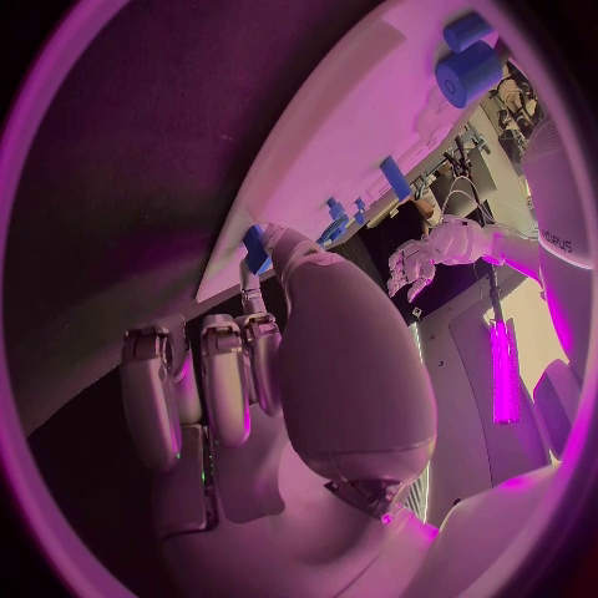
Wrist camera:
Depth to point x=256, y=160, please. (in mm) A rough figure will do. 77 mm.
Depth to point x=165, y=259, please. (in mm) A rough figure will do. 90 mm.
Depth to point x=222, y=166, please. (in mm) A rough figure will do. 69 mm.
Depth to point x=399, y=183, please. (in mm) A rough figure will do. 129 mm.
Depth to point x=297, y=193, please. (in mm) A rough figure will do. 99 mm.
